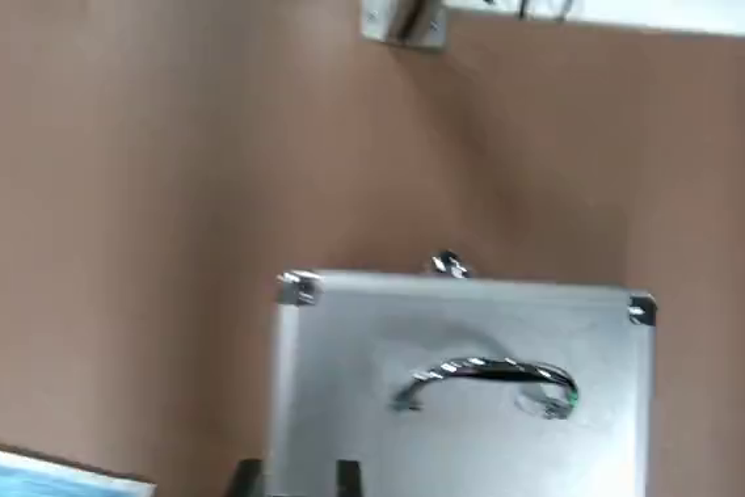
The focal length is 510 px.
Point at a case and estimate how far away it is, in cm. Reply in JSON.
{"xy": [487, 400], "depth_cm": 31.2}
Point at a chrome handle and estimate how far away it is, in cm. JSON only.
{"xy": [504, 370], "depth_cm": 30.5}
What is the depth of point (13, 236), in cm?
43.4
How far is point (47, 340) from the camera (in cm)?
43.6
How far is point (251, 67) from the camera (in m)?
0.46
